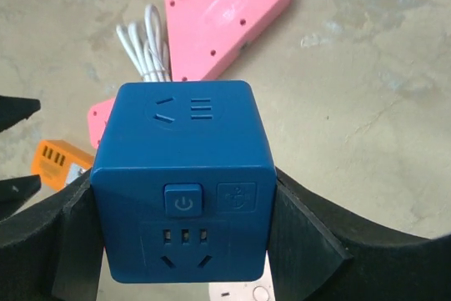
For a two-finger grasp, how wide is the blue plug cube (inches)? Tell me briefly. My estimate is 2.2 inches.
When you look at this photo, can you tell me which of the two, the pink adapter at pixel 222,6 or the blue plug cube, is positioned farther away from the camera that took it? Tell me briefly. The pink adapter, I'd say.
